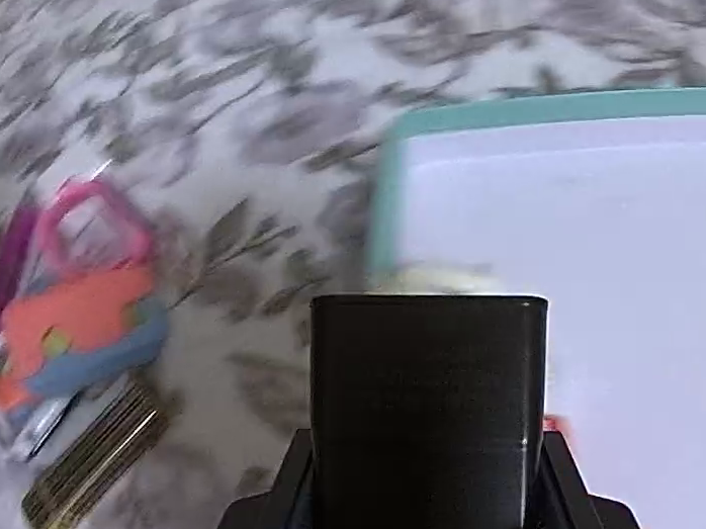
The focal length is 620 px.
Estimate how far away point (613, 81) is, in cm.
27.6
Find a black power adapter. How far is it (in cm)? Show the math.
Location: (429, 389)
Edge pixels: (313, 440), (540, 443)
Apparent size = sqrt((540 - 313)^2 + (443 - 440)^2) = 227 px
Actual size: about 3.8 cm
Depth = focal length * actual size / apparent size = 620 * 3.8 / 227 = 10.4 cm
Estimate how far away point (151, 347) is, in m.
0.239
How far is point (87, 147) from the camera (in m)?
0.292
